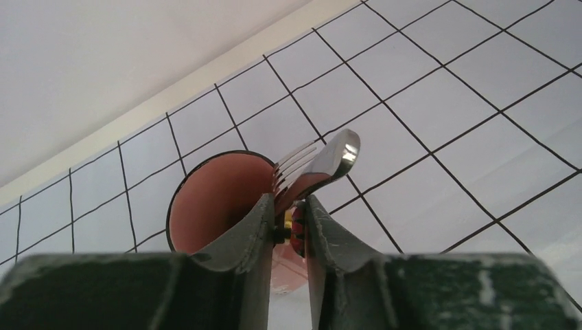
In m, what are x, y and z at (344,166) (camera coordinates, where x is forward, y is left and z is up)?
(0.098, -0.017, 0.000)

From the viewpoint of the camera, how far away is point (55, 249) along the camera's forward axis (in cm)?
36.6

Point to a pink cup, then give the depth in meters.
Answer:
(214,202), 0.231 meters

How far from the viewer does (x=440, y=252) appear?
250 millimetres

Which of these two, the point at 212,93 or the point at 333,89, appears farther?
the point at 212,93

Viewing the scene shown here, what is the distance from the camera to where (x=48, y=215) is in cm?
39.5

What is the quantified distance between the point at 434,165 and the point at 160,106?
376mm

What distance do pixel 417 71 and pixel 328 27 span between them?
0.490 feet

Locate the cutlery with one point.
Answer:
[318, 166]

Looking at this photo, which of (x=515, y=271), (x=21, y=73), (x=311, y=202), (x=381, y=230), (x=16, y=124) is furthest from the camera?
(x=16, y=124)

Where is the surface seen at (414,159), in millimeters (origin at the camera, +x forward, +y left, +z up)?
(294, -122, 6)

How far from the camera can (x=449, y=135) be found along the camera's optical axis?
0.971 ft

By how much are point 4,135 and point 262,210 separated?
1.559 ft

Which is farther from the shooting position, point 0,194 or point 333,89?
point 0,194

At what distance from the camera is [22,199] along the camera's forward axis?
0.42 metres

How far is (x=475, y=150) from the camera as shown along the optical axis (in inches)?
11.10

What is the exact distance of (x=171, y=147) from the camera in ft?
1.29

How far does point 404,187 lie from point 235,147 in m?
0.20

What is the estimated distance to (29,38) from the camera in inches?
13.23
